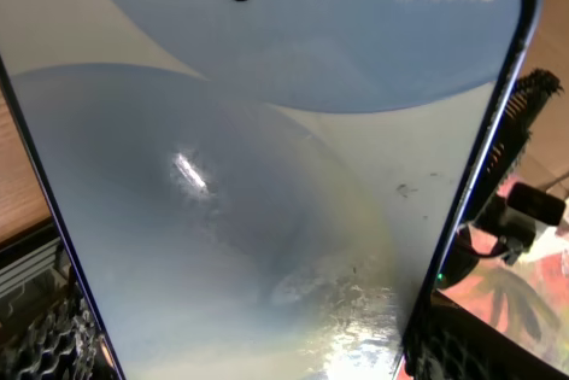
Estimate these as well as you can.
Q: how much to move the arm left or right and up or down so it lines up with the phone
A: 0.1 cm to the right, 5.6 cm up
